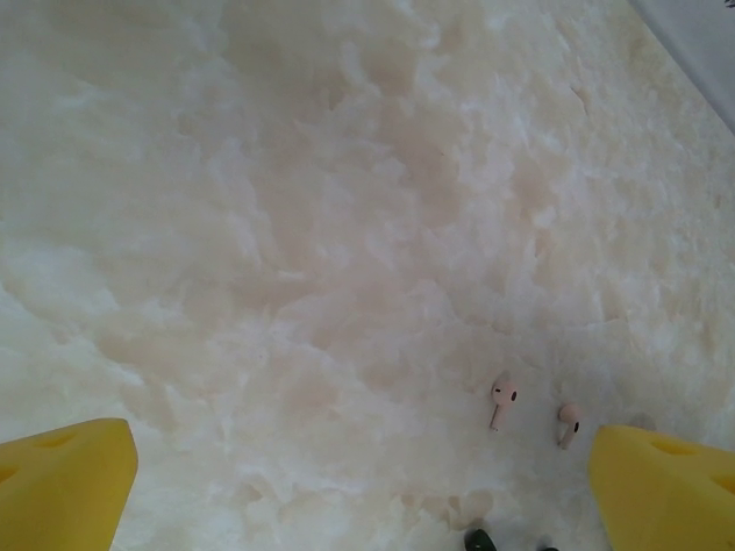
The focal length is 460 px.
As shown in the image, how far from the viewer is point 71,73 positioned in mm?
184

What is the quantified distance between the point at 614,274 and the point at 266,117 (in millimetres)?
301

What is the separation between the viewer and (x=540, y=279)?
32.7cm

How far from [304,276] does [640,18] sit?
38.7 centimetres

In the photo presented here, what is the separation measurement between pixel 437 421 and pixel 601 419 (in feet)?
0.549

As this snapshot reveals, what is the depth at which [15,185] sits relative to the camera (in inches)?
6.85

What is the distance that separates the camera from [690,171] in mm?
438

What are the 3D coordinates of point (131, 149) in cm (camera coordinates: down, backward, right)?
(-5.5, -19.5, -10.2)

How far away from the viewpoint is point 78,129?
0.607 ft

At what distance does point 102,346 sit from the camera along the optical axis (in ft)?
0.618

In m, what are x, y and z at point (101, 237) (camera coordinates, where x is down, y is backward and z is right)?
(-0.016, -0.189, -0.112)

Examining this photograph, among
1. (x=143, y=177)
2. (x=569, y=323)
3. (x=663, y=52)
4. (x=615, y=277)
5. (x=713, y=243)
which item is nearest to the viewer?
(x=143, y=177)

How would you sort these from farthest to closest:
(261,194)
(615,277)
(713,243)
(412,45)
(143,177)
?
(713,243), (615,277), (412,45), (261,194), (143,177)

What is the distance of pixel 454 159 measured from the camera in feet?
0.944

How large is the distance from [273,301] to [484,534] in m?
0.200

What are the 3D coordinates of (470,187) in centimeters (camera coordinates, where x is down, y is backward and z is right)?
(-5.6, -29.4, 6.6)

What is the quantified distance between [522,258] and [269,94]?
19.7cm

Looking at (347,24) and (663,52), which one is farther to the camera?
(663,52)

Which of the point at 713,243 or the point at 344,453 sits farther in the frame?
the point at 713,243

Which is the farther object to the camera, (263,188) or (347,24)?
(347,24)

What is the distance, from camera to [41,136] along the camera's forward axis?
0.586ft

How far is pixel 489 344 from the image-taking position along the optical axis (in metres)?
0.301

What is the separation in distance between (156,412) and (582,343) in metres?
0.299
